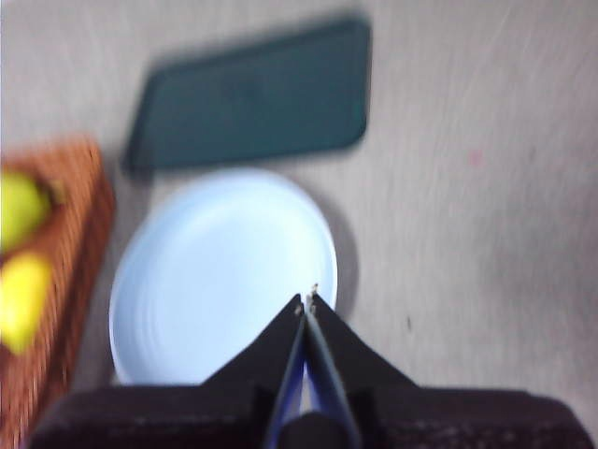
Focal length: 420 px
Rotating the image by a half turn, which half holds the lemon at (23, 299), right or left? Right.
Starting from the centre of the picture, which direction leads toward the lemon at (23, 299), right or left? Left.
